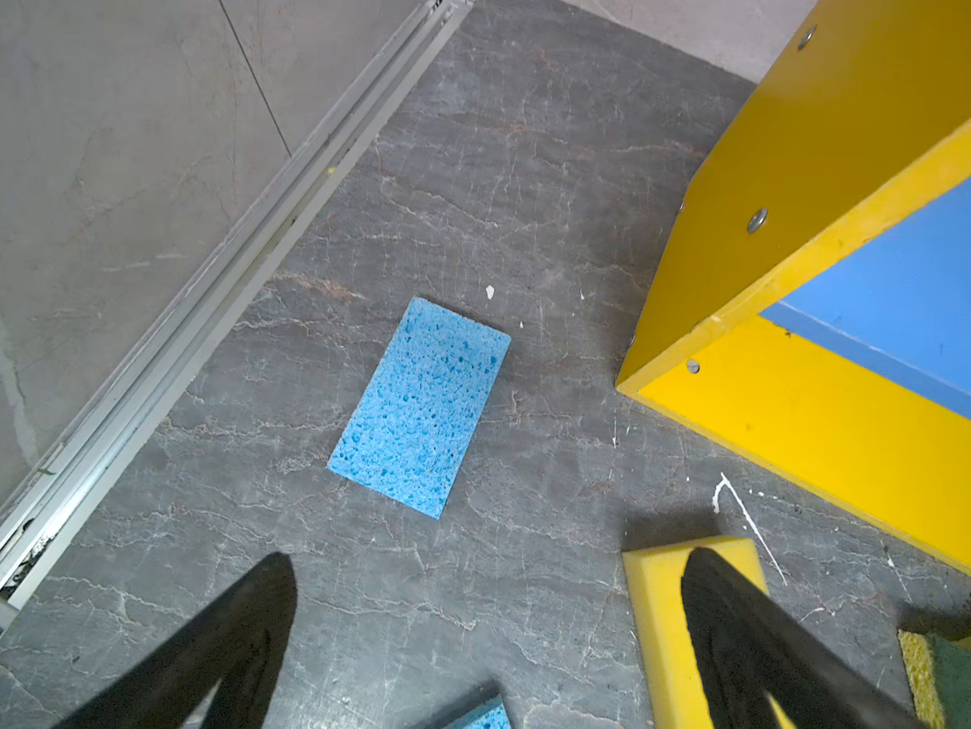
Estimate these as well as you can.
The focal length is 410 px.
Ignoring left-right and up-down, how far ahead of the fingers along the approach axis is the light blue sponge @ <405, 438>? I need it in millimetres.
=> 144 millimetres
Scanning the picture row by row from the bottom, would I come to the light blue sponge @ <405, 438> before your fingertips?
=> no
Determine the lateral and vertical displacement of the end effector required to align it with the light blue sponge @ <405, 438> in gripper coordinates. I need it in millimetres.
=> 52 millimetres left, then 76 millimetres down
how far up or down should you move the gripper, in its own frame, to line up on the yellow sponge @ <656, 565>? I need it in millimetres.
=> 117 millimetres down
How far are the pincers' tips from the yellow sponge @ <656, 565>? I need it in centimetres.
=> 17.5 centimetres
